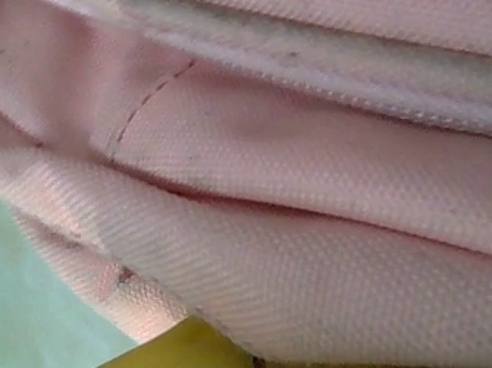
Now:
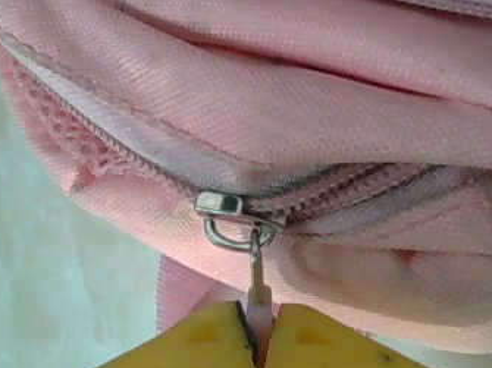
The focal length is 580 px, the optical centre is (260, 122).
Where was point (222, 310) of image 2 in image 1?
moved
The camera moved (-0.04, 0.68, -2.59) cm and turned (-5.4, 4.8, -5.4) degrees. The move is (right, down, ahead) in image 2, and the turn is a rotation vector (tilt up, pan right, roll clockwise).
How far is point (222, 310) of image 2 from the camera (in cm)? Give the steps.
Same point in image 1: it moved, so can't triangulate
Estimated depth: about 8.9 cm
